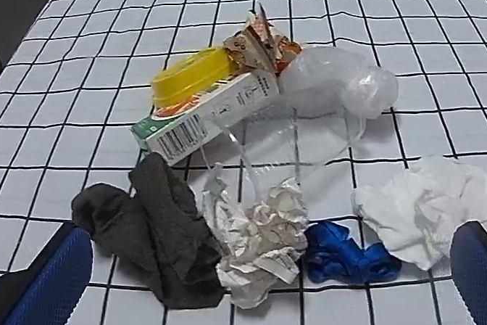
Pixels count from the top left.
If a vertical crop line were drawn between the rag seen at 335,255 and the white tissue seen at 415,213, which side, right or left, should you keep to retain the white tissue? Answer: Right.
Were this image turned on its side clockwise, would the rag be shown below or above the white tissue? Answer: Above.
Sharing only one half of the picture, left or right, which half would mostly leave out the dark cloth seen at 158,229? Answer: Right.
If the camera wanted to lean toward the plastic bag seen at 327,79, which way would it lean, left or right? Answer: Right.
